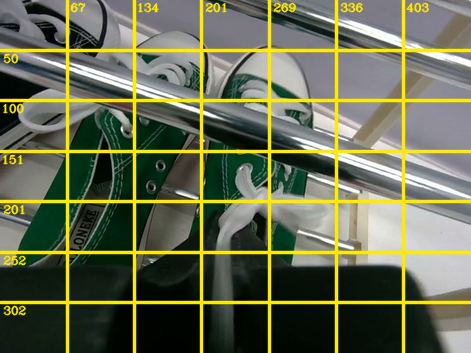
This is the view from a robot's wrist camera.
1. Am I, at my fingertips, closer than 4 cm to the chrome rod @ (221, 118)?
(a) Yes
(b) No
b
